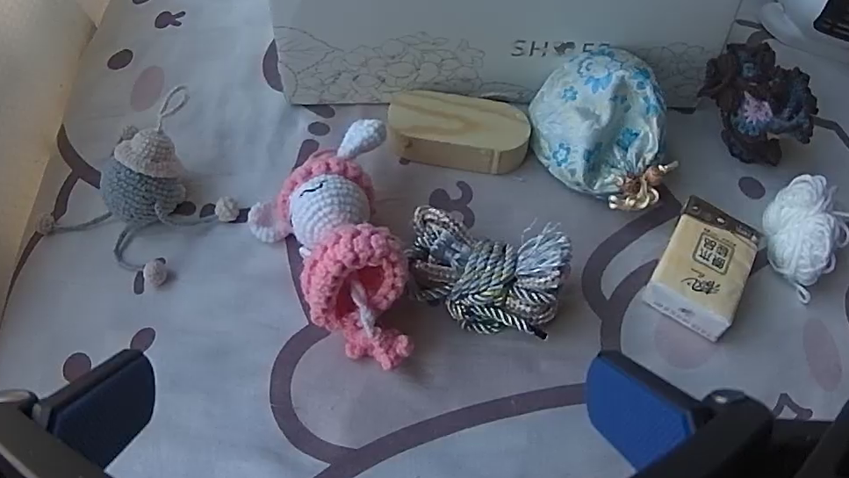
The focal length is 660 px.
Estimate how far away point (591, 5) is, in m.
0.368
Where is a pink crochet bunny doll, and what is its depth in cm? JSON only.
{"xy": [341, 240], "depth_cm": 31.1}
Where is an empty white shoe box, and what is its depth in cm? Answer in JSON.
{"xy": [504, 29], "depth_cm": 38.6}
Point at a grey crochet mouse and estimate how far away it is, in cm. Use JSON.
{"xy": [140, 178], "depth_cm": 37.2}
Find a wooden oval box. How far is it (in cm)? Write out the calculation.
Pixel: (460, 130)
Edges: (452, 168), (463, 95)
Size in the image = sqrt((463 - 452)^2 + (168 - 95)^2) = 74 px
Physical size ≈ 4.9 cm
Depth = focal length * physical size / size in the image = 660 * 4.9 / 74 = 43.7 cm
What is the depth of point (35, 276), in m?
0.387
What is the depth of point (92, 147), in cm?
45.0
